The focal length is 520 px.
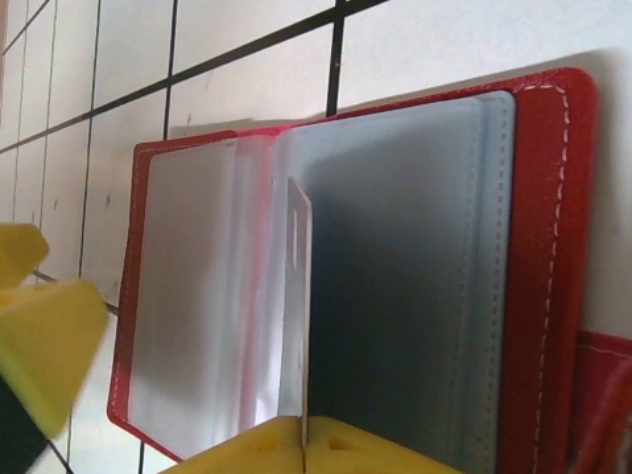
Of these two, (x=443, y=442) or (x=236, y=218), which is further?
(x=236, y=218)

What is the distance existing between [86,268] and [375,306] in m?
0.217

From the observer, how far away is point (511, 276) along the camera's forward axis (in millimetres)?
90

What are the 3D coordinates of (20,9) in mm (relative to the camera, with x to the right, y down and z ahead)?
(-266, -204, 460)

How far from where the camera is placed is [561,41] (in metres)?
0.091

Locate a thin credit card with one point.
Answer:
(300,301)

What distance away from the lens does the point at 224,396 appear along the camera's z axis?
0.148m

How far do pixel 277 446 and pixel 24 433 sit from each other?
0.236ft

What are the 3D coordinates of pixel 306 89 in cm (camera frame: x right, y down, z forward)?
(-0.3, -4.0, 14.2)

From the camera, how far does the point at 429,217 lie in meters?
0.101

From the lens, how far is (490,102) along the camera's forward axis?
0.306 feet

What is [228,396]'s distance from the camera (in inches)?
5.79

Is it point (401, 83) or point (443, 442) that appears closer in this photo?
point (443, 442)

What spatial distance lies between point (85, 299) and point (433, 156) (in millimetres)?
96

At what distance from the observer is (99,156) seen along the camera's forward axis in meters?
0.269

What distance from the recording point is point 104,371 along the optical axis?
24.8 centimetres

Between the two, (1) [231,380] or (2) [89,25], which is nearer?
(1) [231,380]

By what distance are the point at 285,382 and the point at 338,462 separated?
0.186ft
